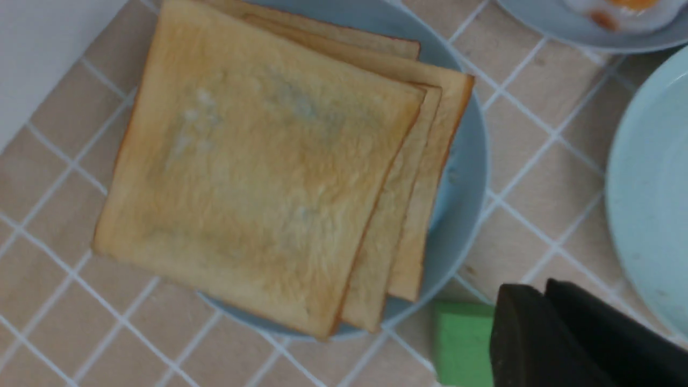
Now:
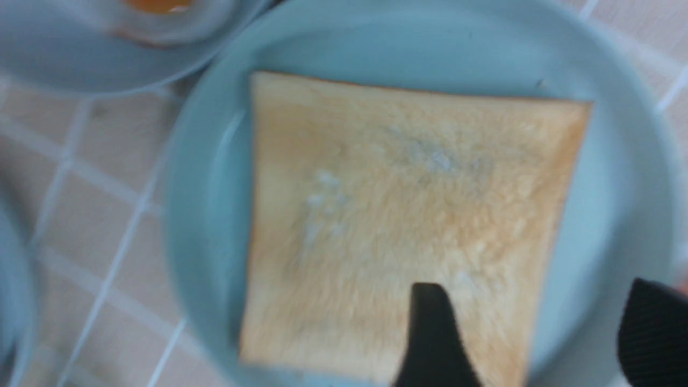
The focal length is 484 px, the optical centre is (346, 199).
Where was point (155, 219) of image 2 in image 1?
[555, 148]
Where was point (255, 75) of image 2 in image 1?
out of view
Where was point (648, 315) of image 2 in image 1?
on the gripper
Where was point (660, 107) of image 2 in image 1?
out of view
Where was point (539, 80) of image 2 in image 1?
out of view
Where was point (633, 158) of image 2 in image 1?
out of view
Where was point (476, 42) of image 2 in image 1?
out of view
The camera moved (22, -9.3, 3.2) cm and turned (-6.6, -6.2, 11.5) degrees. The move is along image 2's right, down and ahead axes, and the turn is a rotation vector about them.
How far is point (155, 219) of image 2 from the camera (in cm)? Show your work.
Match in image 1: (555, 148)
Lens distortion: small
Without the rotation = (555, 148) rotated by (6.6, 6.2, -11.5) degrees = (605, 37)
Disparity in x = 605 − 155 = 450 px
Pixels from centre = 605 − 346 = 259 px
Depth = (focal length × move right − pixels from centre × move ahead) / disparity = (484 × 22 − 259 × 3.2) / 450 = (10648 − 828.8) / 450 = 9819.2 / 450 = 21.8 cm
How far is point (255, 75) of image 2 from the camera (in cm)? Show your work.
Match in image 1: out of view, so can't triangulate
Depth by eye ≈ 18.4 cm
